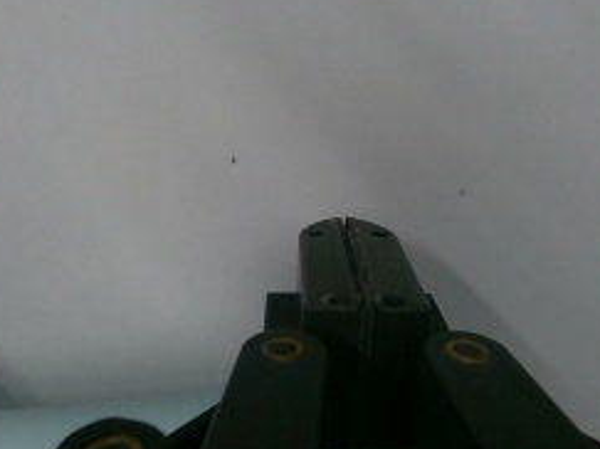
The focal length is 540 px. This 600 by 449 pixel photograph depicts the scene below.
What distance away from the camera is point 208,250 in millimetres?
118

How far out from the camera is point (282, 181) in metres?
0.122

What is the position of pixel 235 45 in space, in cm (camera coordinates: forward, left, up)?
(12.8, 1.5, 4.3)

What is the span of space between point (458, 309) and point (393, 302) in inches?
1.84

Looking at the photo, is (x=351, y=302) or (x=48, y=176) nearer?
(x=351, y=302)

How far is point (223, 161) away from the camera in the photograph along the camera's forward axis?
0.123 metres

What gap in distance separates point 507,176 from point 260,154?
0.056 metres

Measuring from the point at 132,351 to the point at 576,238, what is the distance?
0.100 m

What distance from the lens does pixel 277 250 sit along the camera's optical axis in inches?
4.67

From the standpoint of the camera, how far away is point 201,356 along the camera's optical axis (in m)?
0.114

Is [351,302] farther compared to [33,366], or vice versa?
[33,366]

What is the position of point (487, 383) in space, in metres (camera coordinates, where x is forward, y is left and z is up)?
(0.061, -0.021, -0.018)

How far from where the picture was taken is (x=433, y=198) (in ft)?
0.398

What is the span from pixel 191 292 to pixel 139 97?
48 millimetres

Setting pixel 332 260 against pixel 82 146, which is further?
pixel 82 146

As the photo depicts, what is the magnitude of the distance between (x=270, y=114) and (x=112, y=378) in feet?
0.223

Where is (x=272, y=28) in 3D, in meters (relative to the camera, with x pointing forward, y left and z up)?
(0.129, 0.007, 0.048)

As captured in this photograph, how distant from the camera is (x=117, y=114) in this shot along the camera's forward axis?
12.5 cm

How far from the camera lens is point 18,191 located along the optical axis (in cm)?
12.1

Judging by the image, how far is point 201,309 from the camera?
4.56 inches

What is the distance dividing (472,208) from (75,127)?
9.3 centimetres
